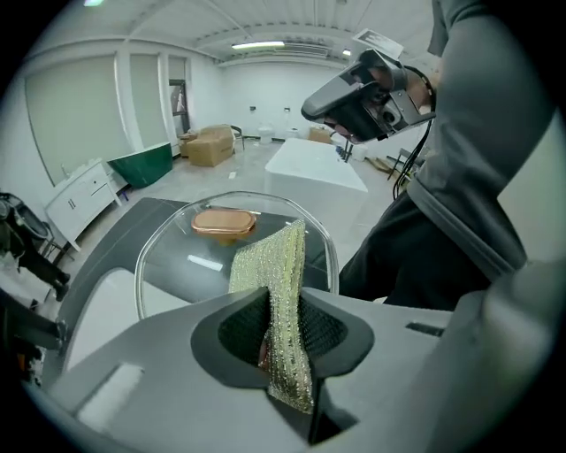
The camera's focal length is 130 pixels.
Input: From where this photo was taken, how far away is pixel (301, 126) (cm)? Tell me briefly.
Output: Seen from the camera, pixel (301, 126) lies at a depth of 367.8 cm.
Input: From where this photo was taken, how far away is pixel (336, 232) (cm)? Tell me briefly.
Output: Seen from the camera, pixel (336, 232) lies at a depth of 116.4 cm.
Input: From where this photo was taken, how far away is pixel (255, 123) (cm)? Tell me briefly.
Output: Seen from the camera, pixel (255, 123) lies at a depth of 384.3 cm.
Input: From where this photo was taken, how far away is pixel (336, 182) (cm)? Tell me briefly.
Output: Seen from the camera, pixel (336, 182) lies at a depth of 86.3 cm.
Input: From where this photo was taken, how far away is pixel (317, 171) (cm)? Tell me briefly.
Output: Seen from the camera, pixel (317, 171) lies at a depth of 97.2 cm.
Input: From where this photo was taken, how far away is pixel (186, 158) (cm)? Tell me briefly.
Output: Seen from the camera, pixel (186, 158) lies at a depth of 254.3 cm.
